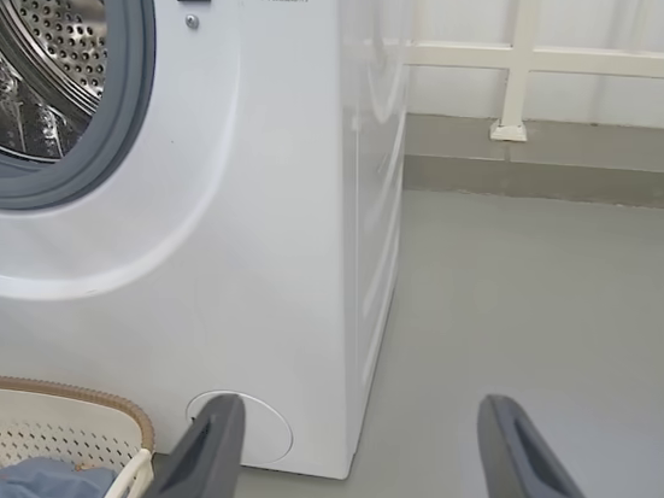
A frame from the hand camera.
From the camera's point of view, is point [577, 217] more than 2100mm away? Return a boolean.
false
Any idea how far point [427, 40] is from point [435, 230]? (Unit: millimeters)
It comes to 386mm.
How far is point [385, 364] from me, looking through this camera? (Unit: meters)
Roughly 0.706m from the viewpoint.
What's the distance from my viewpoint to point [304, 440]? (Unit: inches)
20.5in or so.
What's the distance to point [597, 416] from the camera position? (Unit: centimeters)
The camera is 62.9cm from point [597, 416].
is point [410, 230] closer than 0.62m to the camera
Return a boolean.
false
